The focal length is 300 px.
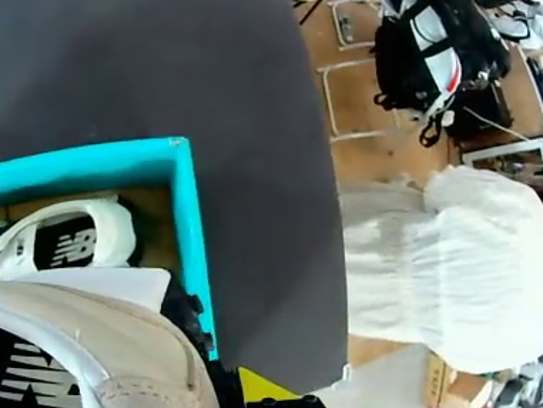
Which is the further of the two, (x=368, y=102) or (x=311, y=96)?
(x=368, y=102)

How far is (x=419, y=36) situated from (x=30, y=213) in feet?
3.28

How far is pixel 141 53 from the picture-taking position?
0.36 metres

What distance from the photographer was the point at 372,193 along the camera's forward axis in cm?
80.8

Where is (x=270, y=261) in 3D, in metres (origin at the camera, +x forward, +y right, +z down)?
(0.391, -0.001, 0.075)

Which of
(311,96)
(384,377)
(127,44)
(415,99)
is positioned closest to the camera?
(127,44)

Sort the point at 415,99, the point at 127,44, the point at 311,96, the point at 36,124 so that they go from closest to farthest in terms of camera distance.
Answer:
the point at 36,124, the point at 127,44, the point at 311,96, the point at 415,99

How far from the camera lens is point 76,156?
0.631ft

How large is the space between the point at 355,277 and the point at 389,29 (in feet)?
3.06

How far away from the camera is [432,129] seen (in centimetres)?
112.2

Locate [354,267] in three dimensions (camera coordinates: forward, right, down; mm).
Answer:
(703, 204, 146)

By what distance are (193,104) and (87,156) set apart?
0.669ft

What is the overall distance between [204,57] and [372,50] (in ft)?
4.07

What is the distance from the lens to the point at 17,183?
0.674ft

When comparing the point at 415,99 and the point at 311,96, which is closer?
the point at 311,96

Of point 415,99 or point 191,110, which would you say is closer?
point 191,110

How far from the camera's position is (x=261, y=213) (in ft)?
1.29

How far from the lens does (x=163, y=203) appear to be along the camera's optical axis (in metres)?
0.34

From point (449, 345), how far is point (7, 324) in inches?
26.24

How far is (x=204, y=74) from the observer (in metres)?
0.39

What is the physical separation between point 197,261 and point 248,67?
31.6 cm

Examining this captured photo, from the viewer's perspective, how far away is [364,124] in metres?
1.48

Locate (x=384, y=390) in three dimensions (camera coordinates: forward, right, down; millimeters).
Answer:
(1401, 698, 1004)
